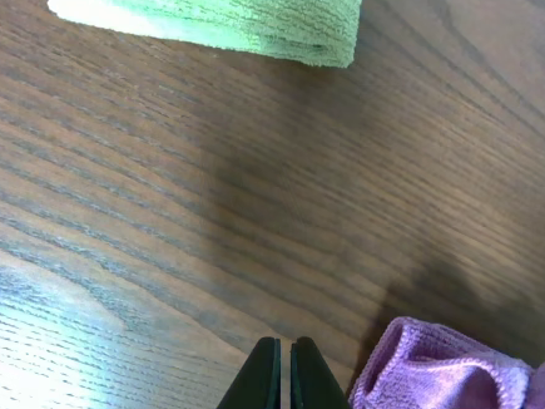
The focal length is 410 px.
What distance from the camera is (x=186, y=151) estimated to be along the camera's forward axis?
8.09 inches

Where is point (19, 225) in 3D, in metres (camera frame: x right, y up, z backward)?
(-0.114, -0.009, -0.184)

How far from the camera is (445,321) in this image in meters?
0.241

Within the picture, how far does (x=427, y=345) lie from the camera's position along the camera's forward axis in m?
0.212

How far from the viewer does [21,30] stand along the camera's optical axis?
0.619 ft

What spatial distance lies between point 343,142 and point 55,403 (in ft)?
0.630

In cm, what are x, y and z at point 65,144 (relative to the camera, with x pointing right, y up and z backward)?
(-9.6, 2.8, -19.1)

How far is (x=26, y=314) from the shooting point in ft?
0.601

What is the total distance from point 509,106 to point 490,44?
0.042 metres

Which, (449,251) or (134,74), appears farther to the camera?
(449,251)

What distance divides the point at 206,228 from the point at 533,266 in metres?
0.214

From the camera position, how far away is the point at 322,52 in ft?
0.708

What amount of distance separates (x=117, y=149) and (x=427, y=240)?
179mm

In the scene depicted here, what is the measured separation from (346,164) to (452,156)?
7.3 centimetres

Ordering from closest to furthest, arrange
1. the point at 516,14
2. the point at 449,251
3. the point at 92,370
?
the point at 92,370 → the point at 449,251 → the point at 516,14

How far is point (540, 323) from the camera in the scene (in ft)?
0.854

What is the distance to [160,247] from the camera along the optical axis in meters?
0.200

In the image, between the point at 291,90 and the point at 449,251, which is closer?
the point at 291,90

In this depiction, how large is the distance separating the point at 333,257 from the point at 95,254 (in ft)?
0.397

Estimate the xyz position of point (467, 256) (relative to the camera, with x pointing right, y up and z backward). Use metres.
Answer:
(0.121, -0.032, -0.247)

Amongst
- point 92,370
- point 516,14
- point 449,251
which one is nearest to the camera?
point 92,370

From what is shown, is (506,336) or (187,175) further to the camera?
(506,336)

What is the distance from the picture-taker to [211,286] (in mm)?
205
